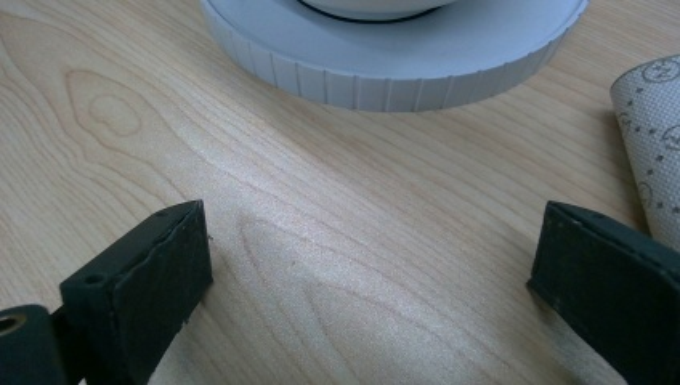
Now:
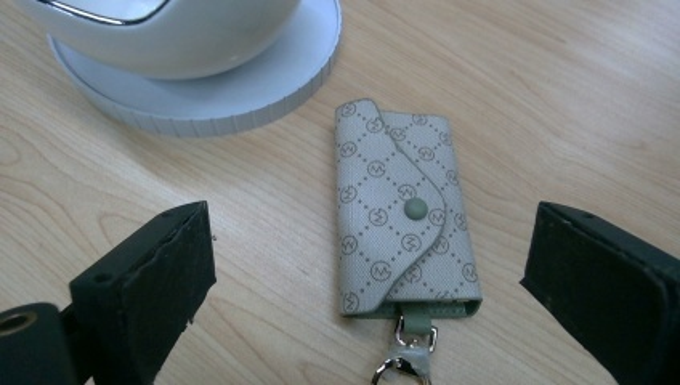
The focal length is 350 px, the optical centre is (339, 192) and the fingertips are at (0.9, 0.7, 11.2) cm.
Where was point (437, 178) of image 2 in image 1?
out of view
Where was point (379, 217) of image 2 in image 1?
out of view
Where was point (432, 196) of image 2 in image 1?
out of view
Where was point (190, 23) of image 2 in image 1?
out of view
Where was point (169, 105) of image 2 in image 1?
[351, 58]
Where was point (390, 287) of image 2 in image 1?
out of view
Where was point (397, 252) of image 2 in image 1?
out of view
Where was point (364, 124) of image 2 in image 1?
out of view
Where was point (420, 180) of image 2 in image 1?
out of view
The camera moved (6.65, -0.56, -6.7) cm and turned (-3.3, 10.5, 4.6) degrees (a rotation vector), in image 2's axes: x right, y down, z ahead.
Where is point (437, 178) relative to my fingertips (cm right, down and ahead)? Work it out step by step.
Match in image 1: out of view, so can't triangulate
Depth ≈ 17.1 cm
Right of the camera = (x - centre x) × depth / focal length = (437 - 339) × 17.1 / 350 = 4.8 cm
Down from the camera = (y - centre y) × depth / focal length = (178 - 192) × 17.1 / 350 = -0.7 cm
From the fingertips = (right, down, depth) - fingertips = (4.8, -0.7, 17.1) - (0.9, 0.7, 11.2) = (3.9, -1.4, 5.9) cm
Would closing now pinch that exact spot? no
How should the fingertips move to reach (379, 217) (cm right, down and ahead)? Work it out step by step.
Match in image 1: out of view, so can't triangulate
Depth ≈ 15.4 cm
Right of the camera = (x - centre x) × depth / focal length = (379 - 339) × 15.4 / 350 = 1.8 cm
Down from the camera = (y - centre y) × depth / focal length = (217 - 192) × 15.4 / 350 = 1.1 cm
From the fingertips = (right, down, depth) - fingertips = (1.8, 1.1, 15.4) - (0.9, 0.7, 11.2) = (0.9, 0.4, 4.2) cm
Would closing now pinch that exact spot? no
